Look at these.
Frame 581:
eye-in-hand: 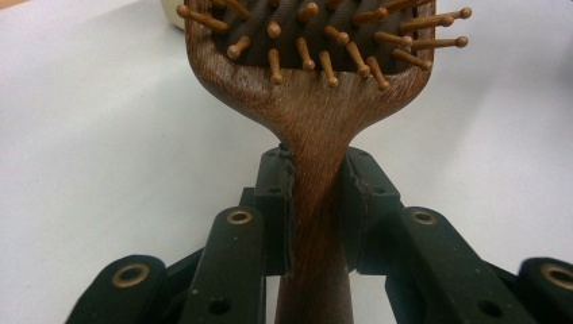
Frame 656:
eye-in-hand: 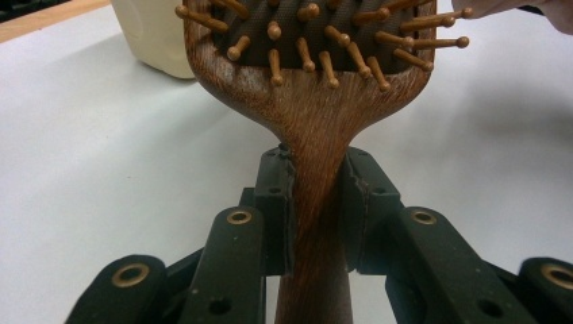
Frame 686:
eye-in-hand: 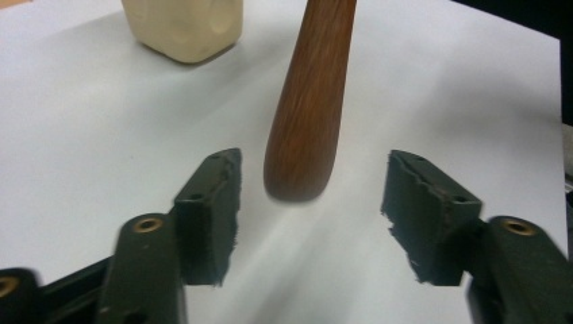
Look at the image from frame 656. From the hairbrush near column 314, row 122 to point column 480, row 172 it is 17.5 cm.
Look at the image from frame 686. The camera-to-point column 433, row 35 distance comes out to 36.3 cm.
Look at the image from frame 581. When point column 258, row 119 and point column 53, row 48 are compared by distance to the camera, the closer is point column 258, row 119.
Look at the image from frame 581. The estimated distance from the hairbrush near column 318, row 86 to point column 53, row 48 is 26.9 cm.
